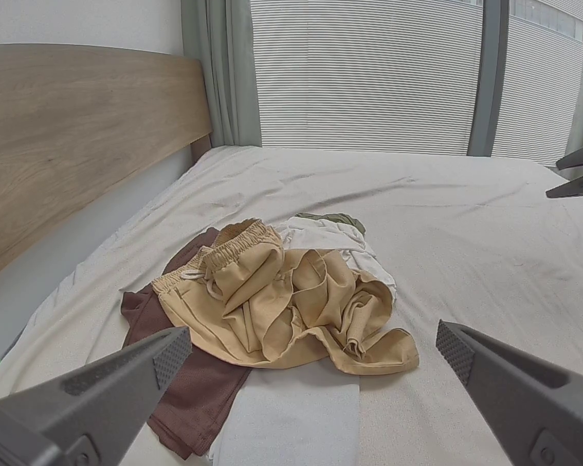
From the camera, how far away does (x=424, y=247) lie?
1.917 ft

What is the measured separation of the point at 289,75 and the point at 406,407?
146.4cm

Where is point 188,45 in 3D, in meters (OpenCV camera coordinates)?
(-0.536, -0.925, 1.095)

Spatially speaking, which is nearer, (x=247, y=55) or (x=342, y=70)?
(x=247, y=55)

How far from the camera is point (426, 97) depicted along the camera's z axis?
1.286 metres

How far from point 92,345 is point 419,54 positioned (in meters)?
1.743

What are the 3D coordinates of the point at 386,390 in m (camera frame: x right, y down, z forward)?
(0.122, 0.214, 0.321)

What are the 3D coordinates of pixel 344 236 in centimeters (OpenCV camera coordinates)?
(11.3, 0.9, 56.2)

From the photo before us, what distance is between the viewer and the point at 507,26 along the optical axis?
90.5cm

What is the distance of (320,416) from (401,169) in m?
1.009

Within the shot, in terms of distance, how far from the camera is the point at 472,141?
136.5 centimetres

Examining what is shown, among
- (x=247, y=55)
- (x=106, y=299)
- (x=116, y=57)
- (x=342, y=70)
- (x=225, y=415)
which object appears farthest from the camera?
(x=342, y=70)

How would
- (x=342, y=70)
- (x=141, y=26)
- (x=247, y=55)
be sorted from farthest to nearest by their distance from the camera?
(x=342, y=70), (x=247, y=55), (x=141, y=26)

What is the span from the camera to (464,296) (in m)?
0.448

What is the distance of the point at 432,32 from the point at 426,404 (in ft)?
5.445

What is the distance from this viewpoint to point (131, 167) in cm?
72.8

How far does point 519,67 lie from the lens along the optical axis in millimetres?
1029

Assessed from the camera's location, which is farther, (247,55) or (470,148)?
(470,148)

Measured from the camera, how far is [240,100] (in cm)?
123.3

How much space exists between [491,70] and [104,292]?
190.7cm

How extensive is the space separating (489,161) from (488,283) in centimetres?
111.4

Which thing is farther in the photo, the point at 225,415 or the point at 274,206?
the point at 274,206

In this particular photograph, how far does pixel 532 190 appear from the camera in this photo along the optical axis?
0.850 m
